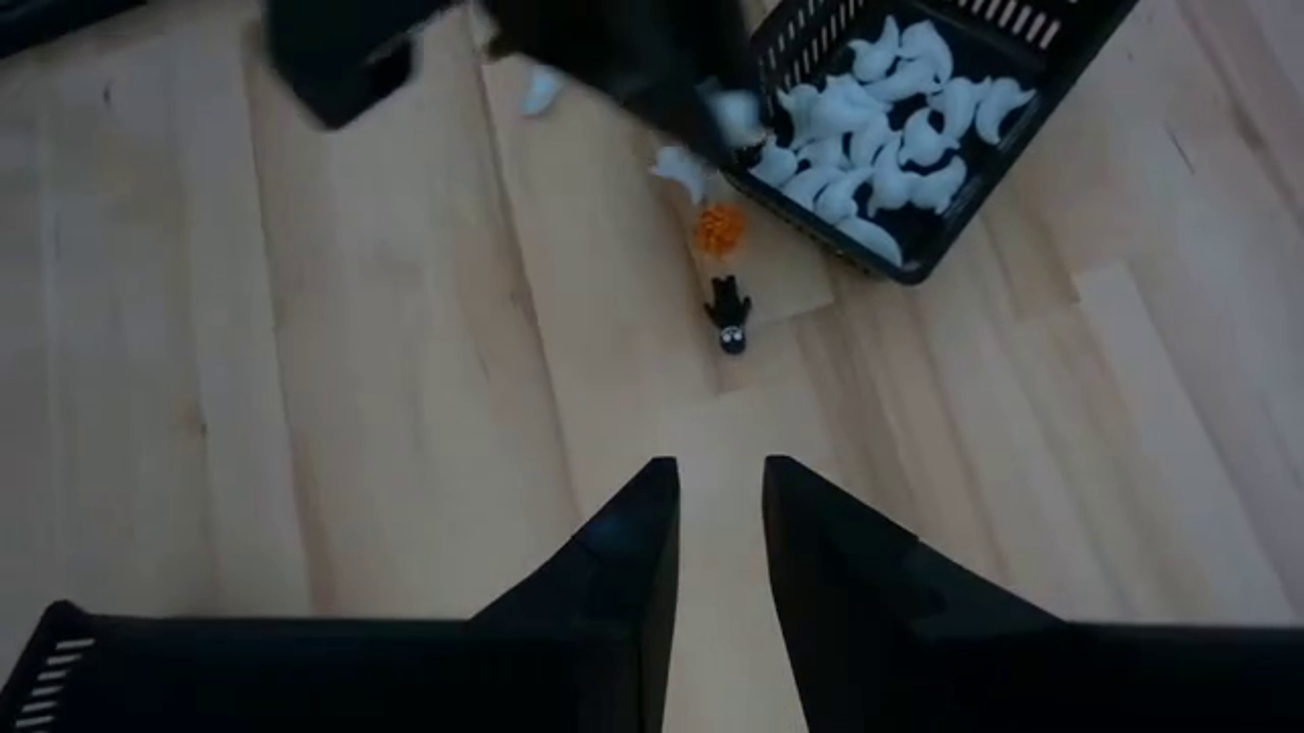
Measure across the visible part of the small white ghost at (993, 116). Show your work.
Physical span ≈ 2.7 cm
Edges: (980, 135), (1017, 84)
Apparent span = √((1017 − 980)² + (135 − 84)²) = 63 px
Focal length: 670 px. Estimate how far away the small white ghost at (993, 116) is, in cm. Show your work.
Distance = focal length × physical span ÷ apparent span = 670 × 2.7 ÷ 63 = 28.7 cm
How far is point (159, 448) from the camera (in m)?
0.336
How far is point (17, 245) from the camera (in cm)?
37.9
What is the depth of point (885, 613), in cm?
6.4
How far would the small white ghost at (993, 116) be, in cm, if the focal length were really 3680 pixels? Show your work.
Distance = focal length × physical span ÷ apparent span = 3680 × 2.7 ÷ 63 = 157.7 cm
